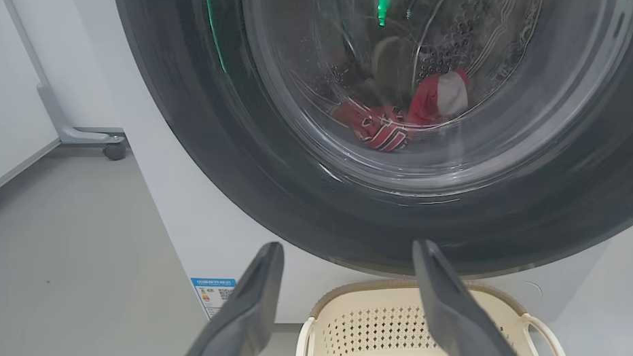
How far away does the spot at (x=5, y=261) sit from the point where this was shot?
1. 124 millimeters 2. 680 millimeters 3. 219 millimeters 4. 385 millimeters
2
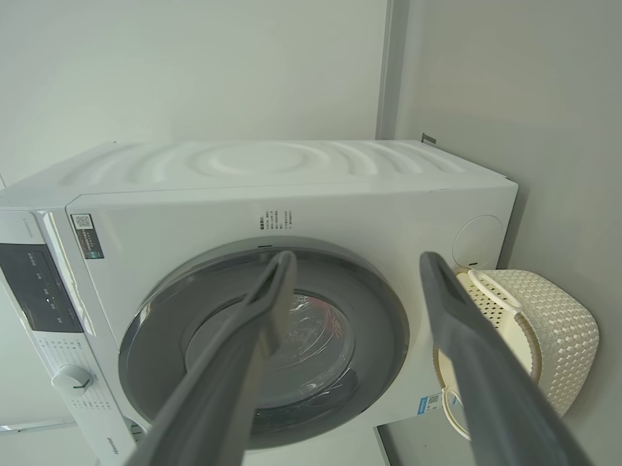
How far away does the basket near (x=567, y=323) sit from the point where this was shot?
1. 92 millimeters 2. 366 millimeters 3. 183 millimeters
2
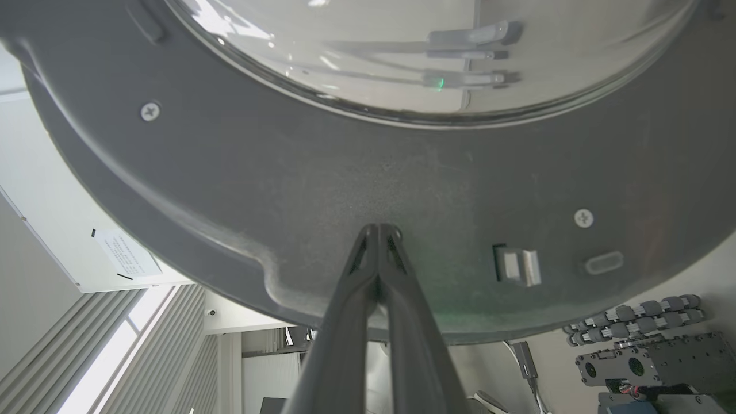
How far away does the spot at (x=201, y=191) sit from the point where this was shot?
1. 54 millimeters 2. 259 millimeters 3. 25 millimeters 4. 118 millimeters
4
